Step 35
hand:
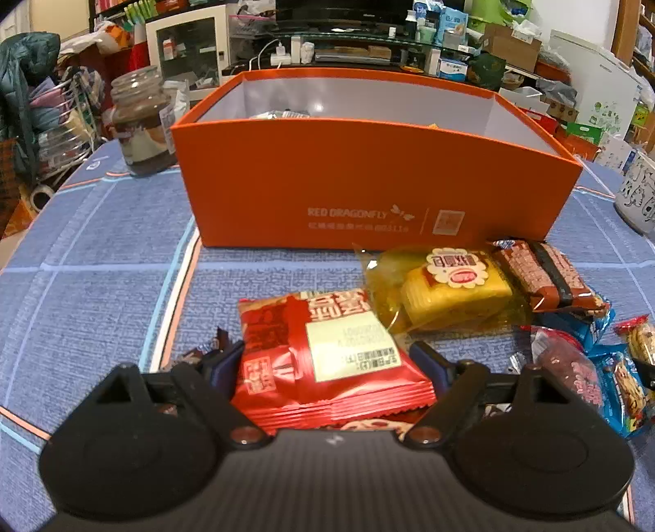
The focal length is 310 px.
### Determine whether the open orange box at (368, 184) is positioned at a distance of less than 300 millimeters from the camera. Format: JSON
{"result": true}

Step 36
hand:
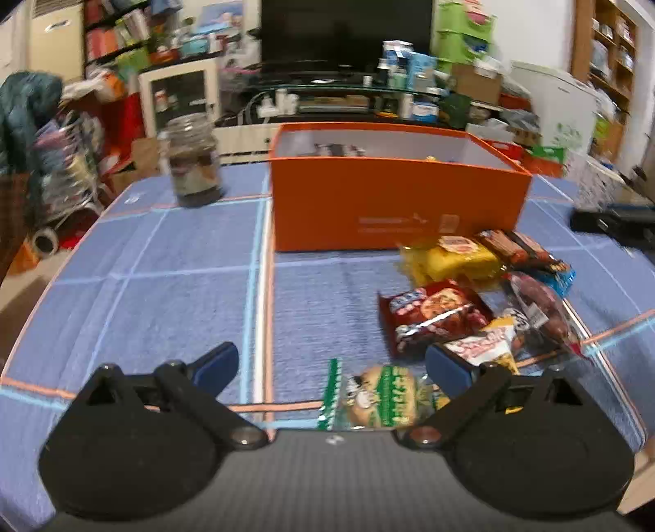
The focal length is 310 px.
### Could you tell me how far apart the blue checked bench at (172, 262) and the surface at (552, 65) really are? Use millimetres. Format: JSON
{"result_mm": 2800}

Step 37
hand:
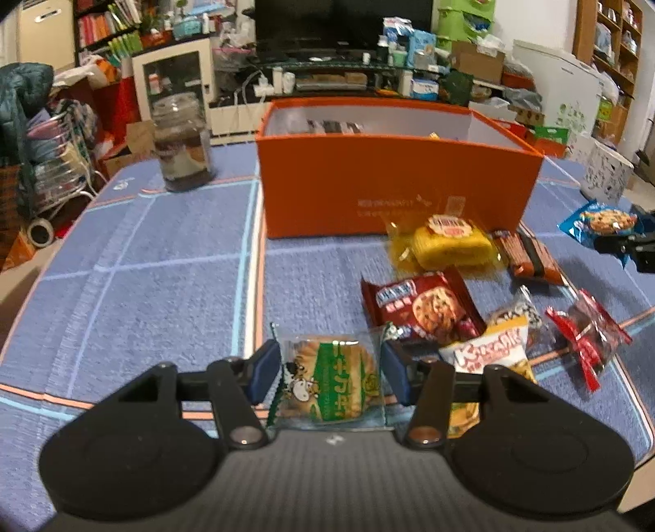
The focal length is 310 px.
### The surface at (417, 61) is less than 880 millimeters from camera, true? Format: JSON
{"result": false}

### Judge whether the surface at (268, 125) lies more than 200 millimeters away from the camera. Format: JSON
{"result": true}

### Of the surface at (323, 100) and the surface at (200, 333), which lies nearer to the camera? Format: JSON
{"result": "surface at (200, 333)"}

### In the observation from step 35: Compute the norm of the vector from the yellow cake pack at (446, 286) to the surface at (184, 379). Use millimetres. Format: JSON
{"result_mm": 139}

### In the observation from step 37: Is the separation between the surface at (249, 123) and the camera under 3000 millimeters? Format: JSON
{"result": true}

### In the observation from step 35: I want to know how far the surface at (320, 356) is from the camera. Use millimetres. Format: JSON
{"result_mm": 121}

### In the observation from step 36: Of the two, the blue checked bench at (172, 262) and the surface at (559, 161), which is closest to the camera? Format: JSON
{"result": "blue checked bench at (172, 262)"}

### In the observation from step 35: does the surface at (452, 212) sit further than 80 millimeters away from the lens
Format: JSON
{"result": true}

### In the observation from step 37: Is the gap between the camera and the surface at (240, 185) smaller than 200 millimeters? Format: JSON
{"result": false}

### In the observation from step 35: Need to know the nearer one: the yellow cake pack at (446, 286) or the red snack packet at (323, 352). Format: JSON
{"result": "red snack packet"}

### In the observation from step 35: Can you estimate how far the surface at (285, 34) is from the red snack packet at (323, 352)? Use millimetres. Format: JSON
{"result_mm": 1529}

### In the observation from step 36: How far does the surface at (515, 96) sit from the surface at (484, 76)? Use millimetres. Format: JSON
{"result_mm": 249}

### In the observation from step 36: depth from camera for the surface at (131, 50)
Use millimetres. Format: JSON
{"result_mm": 1169}

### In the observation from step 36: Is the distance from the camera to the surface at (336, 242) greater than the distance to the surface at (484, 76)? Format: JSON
{"result": false}

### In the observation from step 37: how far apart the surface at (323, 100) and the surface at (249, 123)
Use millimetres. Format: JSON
{"result_mm": 1201}

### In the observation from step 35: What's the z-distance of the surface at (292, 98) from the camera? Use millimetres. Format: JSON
{"result_mm": 282}

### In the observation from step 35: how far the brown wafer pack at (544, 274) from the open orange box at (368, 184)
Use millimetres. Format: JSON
{"result_mm": 126}

